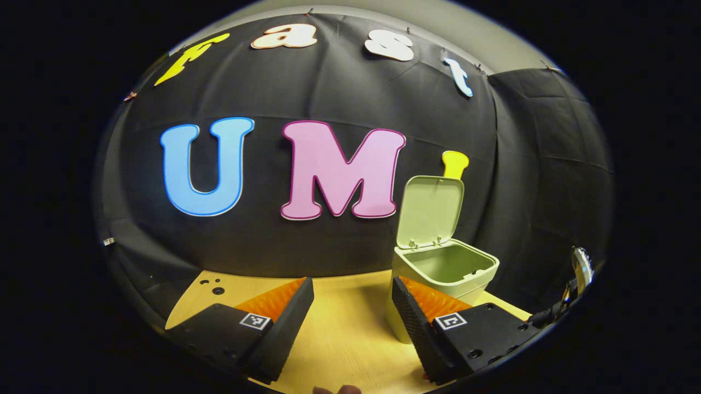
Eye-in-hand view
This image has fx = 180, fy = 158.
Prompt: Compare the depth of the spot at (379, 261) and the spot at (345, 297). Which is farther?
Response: The spot at (379, 261).

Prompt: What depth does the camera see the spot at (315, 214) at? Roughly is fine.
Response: 488 mm.

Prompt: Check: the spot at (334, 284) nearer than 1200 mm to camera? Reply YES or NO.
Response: YES.

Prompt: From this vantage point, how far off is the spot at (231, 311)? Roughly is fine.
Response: 61 mm.

